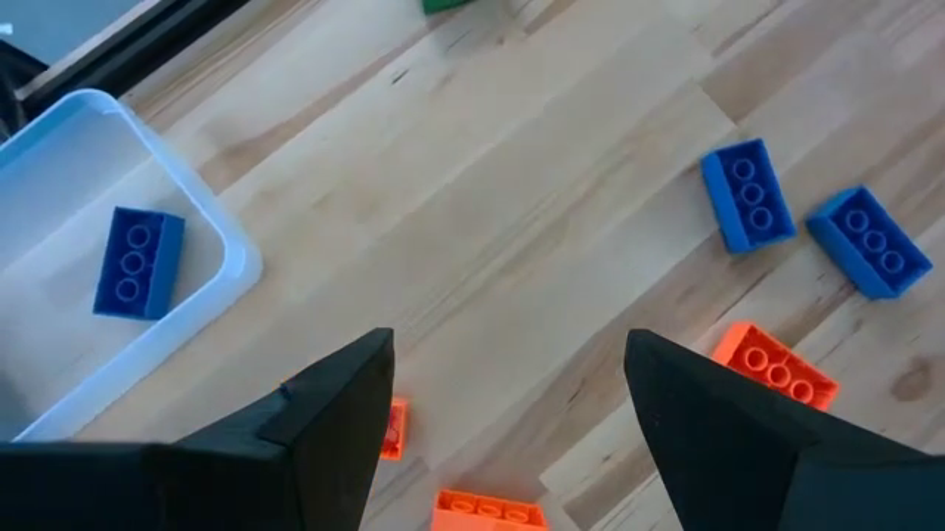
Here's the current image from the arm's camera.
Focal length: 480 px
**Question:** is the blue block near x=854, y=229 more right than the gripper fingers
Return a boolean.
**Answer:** True

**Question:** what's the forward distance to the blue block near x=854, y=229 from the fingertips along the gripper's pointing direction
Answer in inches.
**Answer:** Roughly 7 in

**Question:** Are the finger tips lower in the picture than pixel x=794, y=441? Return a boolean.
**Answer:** False

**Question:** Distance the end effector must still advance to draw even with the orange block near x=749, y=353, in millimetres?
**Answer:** Roughly 154 mm

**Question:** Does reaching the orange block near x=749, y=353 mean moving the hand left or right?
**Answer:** Right

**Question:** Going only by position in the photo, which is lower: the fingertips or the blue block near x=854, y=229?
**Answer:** The fingertips

